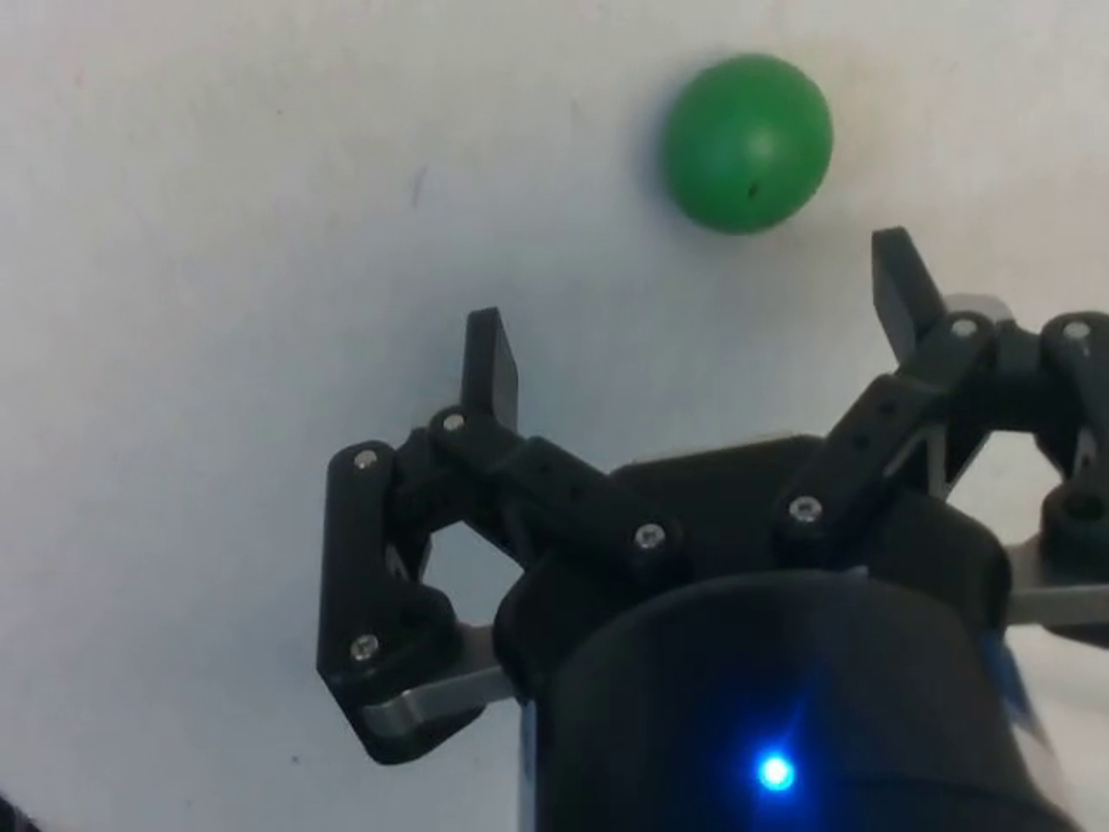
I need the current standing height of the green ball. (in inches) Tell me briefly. It stands 1.6 in high.
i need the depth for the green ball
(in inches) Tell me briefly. It's 10.0 in away.
